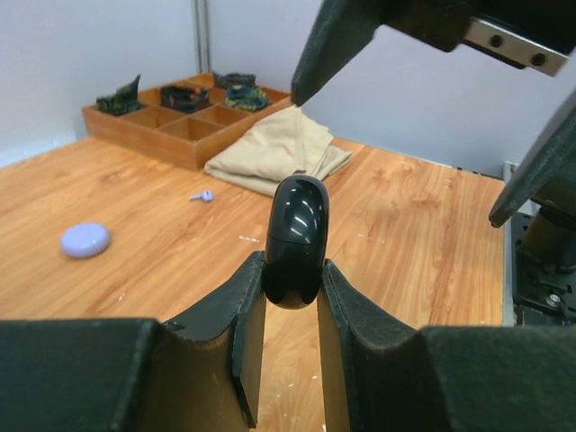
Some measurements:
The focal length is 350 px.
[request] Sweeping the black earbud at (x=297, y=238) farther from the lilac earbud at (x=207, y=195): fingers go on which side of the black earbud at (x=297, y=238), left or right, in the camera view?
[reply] left
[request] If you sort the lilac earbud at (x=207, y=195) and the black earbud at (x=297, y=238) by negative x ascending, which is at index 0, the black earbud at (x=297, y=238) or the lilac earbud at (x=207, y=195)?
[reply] the black earbud
